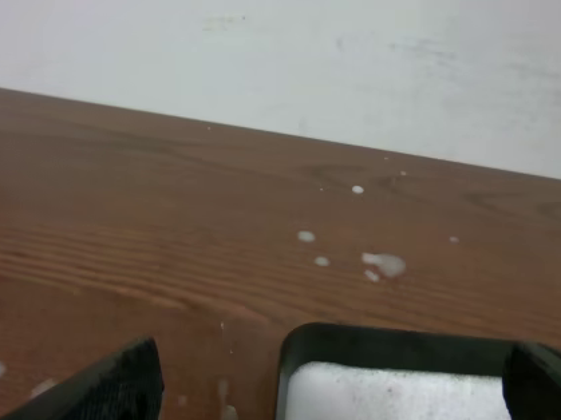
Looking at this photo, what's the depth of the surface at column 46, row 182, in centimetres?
I'd say 44.2 cm.
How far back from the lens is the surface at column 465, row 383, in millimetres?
267 mm or so.
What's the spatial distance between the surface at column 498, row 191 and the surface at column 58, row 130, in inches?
approx 21.0 in
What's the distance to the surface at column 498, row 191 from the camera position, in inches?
20.2 in from the camera.
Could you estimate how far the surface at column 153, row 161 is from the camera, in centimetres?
Close to 49.7 cm.
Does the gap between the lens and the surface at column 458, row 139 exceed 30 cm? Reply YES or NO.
YES
